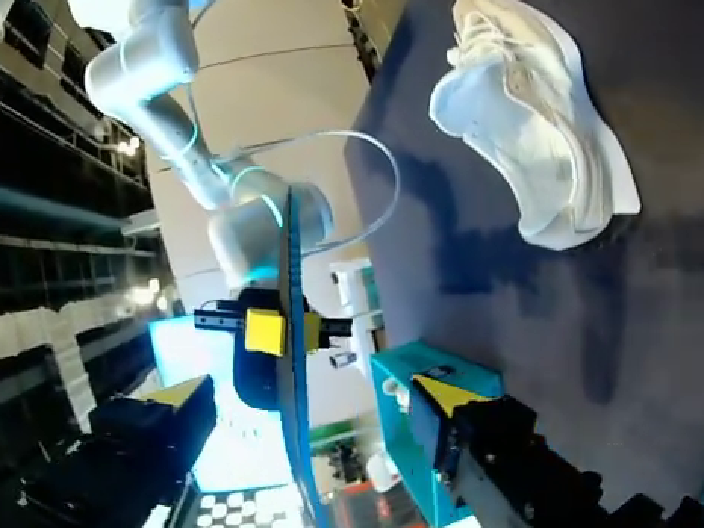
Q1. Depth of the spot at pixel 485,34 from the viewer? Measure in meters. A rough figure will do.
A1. 0.22m

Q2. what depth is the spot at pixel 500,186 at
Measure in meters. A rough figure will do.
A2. 0.39m

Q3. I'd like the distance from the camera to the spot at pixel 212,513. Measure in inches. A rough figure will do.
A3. 206in

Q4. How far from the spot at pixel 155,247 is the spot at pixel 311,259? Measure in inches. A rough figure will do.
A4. 231in

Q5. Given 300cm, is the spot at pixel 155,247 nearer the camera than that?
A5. no

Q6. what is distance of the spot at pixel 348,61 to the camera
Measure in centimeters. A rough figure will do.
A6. 224cm

